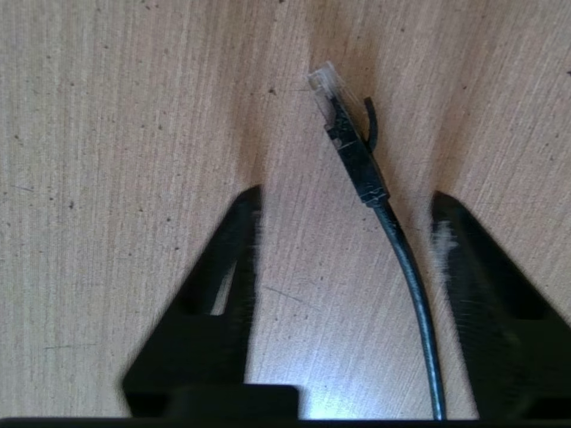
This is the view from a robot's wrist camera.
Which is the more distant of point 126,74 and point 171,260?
I'd go with point 171,260.
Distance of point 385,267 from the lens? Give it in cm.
Estimated at 13 cm.
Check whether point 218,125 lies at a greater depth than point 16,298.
No
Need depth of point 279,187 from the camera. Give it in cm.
Approximately 12 cm.
